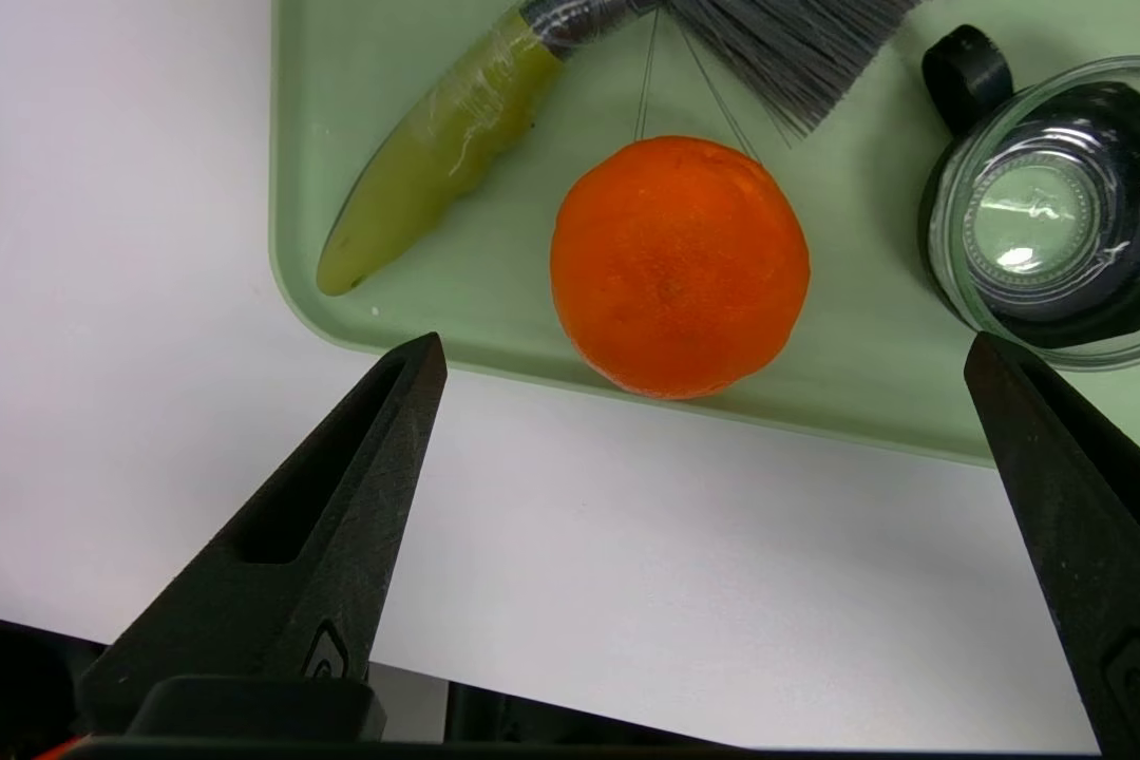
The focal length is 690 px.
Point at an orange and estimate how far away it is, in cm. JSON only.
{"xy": [678, 257], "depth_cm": 16.7}
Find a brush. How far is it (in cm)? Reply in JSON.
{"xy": [795, 45], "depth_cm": 18.6}
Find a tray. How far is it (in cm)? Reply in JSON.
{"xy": [861, 383], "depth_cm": 23.7}
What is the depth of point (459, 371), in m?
0.259
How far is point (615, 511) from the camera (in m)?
0.263
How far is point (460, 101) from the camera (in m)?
0.206
